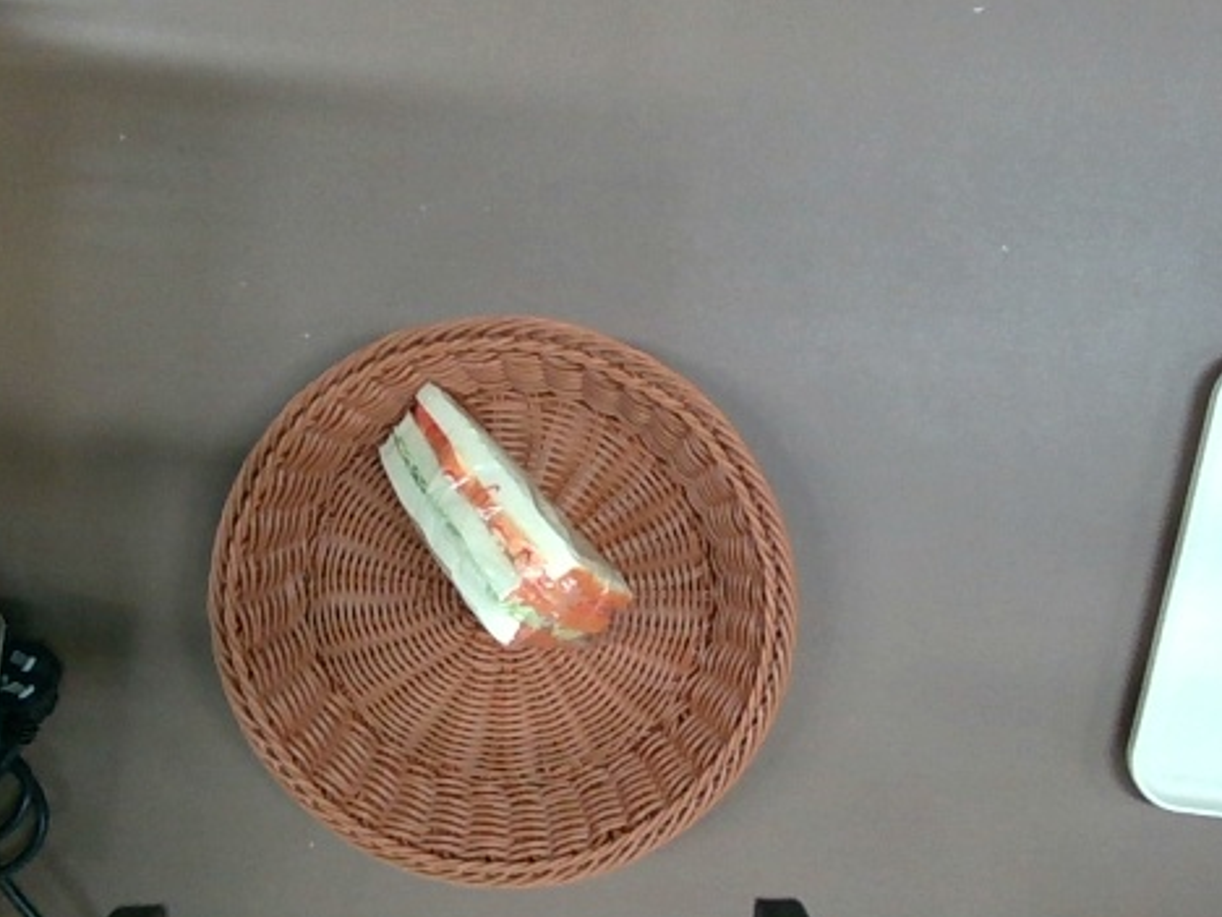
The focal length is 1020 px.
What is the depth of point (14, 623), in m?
0.557
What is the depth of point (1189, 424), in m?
0.547
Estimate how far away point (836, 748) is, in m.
0.575
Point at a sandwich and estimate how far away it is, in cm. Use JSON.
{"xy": [500, 526], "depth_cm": 44.2}
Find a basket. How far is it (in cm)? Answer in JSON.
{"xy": [325, 735], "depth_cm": 54.1}
